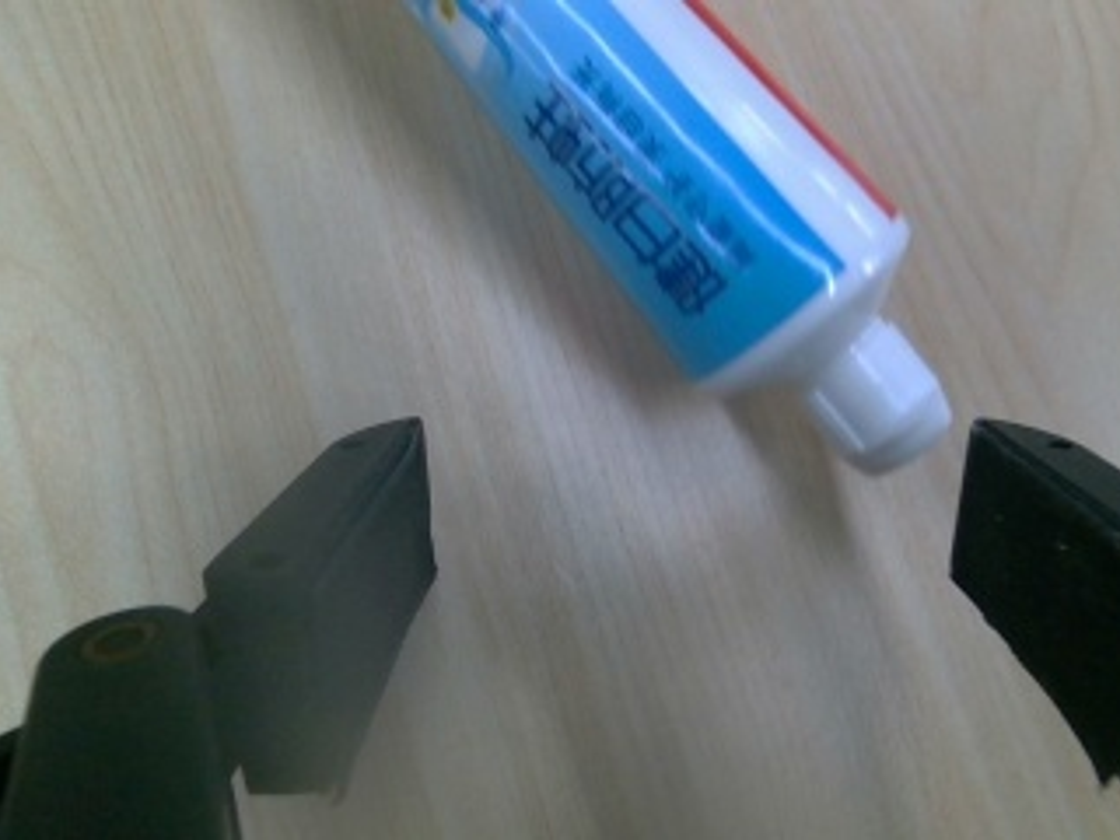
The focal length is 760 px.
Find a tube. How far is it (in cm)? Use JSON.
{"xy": [673, 194], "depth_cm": 9.1}
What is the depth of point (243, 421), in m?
0.116
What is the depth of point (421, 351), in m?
0.121
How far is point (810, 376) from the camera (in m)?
0.100
